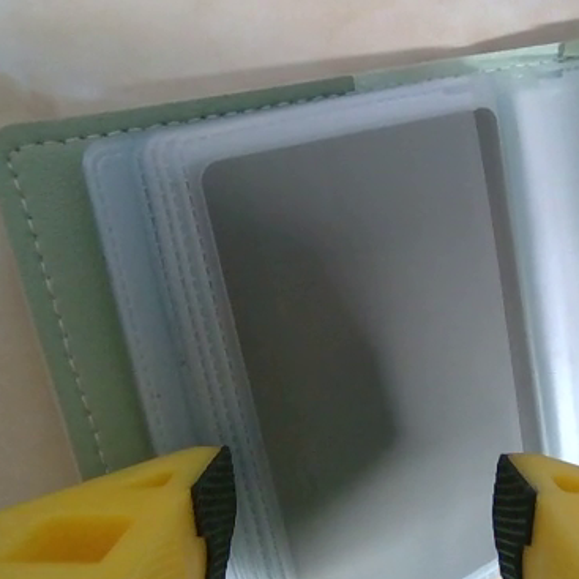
Question: In the wrist camera image, does the grey card located at [357, 328] need to be moved right or left to be at the sage-green card holder located at [40, 281]?
Answer: left

Question: Which vertical direction, in this photo, should the gripper move to put distance between itself and the grey card located at [357, 328]?
Answer: down

Question: Does the gripper undershoot the grey card located at [357, 328] with its fingertips when it advances 1 cm in its pointing direction? Reply YES or NO.
Answer: YES

